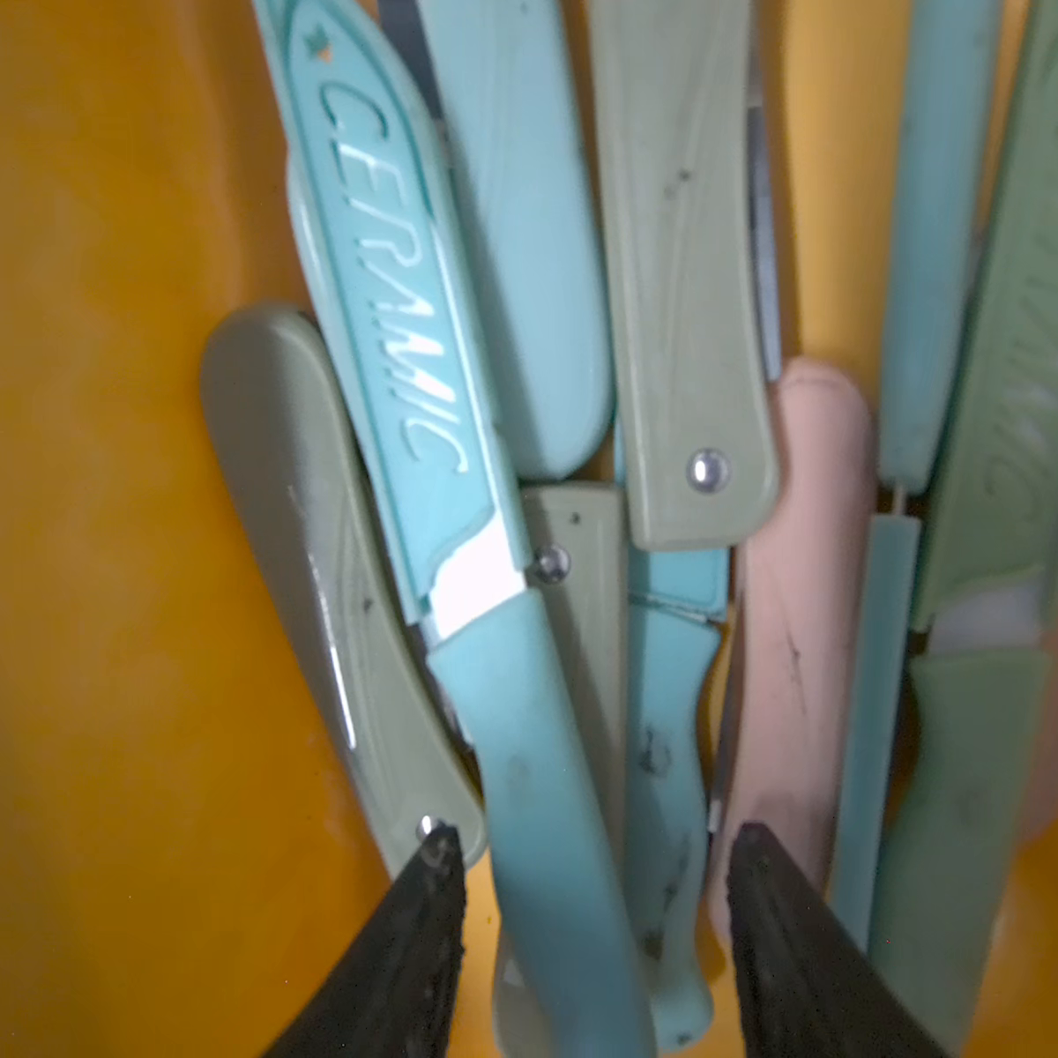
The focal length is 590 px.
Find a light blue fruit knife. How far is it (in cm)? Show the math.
Position in the image: (376, 222)
Edge pixels: (385, 543), (519, 511)
Apparent size = √((519 - 385)² + (543 - 511)²) = 138 px
Actual size ≈ 2.0 cm
Depth = focal length · actual size / apparent size = 590 · 2.0 / 138 = 8.6 cm
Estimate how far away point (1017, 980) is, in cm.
11.4
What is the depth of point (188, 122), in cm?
8.6
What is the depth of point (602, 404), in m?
0.087
